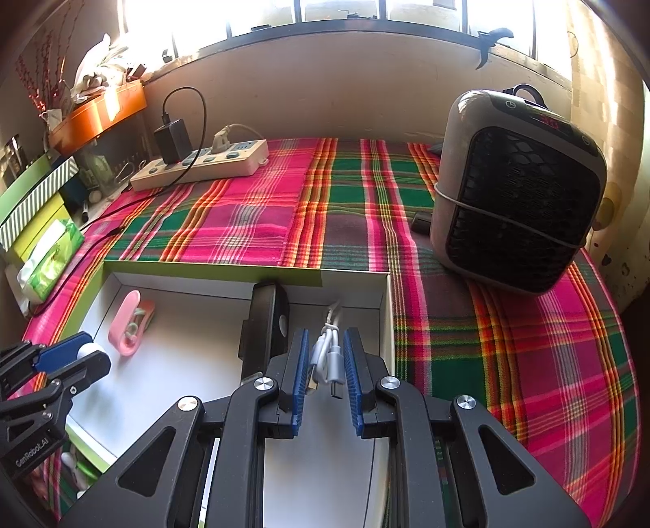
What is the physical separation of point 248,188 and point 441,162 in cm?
21.8

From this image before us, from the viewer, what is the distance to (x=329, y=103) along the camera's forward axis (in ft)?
1.18

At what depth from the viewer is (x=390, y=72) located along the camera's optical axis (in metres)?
0.30

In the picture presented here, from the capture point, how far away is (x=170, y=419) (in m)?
0.05

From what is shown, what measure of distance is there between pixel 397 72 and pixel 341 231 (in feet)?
1.04

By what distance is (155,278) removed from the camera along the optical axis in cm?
16.7

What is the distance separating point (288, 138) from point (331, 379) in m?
0.43

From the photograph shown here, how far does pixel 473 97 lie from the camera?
0.10 meters

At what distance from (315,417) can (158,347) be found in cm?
12.0

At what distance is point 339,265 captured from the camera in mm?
188

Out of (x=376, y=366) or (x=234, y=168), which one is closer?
(x=376, y=366)

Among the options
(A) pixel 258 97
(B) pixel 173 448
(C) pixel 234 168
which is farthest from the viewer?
(A) pixel 258 97

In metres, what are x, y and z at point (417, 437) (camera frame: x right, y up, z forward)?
(0.025, -0.043, 0.052)

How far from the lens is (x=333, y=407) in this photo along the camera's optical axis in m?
0.12

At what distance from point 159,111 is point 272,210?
1.499 ft

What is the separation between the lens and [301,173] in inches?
11.62

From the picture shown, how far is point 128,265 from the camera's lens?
16.1cm

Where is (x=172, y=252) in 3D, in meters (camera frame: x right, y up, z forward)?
(-0.146, 0.019, 0.211)

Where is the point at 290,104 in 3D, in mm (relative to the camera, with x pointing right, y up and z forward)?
(-58, 300, 370)

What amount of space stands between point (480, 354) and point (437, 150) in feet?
1.03

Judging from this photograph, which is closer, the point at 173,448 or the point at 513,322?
the point at 173,448

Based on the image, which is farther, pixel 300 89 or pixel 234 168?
pixel 300 89

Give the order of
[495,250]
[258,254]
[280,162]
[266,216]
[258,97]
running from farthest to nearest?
[258,97], [280,162], [266,216], [258,254], [495,250]
